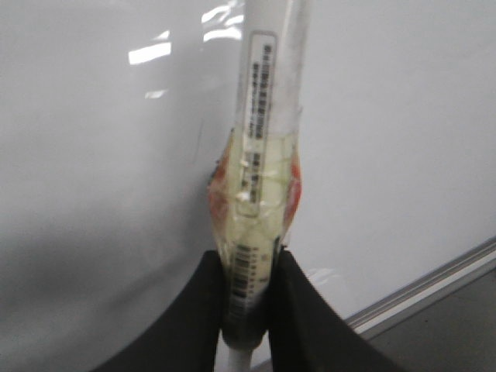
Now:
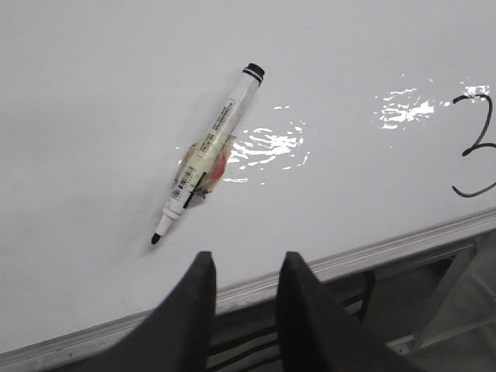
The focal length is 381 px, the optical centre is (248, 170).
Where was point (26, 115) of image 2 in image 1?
out of view
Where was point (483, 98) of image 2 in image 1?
out of view
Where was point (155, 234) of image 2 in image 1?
out of view
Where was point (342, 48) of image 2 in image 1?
out of view
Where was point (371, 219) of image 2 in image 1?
[413, 252]
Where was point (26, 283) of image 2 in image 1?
out of view
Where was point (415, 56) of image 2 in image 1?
out of view
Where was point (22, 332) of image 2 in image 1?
out of view
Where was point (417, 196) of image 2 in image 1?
[478, 204]
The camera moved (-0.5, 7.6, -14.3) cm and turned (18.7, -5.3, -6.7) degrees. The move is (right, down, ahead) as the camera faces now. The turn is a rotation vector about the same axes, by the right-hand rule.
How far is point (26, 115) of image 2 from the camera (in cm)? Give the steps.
Same point in image 1: out of view, so can't triangulate
Estimated depth: about 24.8 cm
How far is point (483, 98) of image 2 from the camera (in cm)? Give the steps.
Same point in image 1: out of view, so can't triangulate
Estimated depth: about 32.4 cm
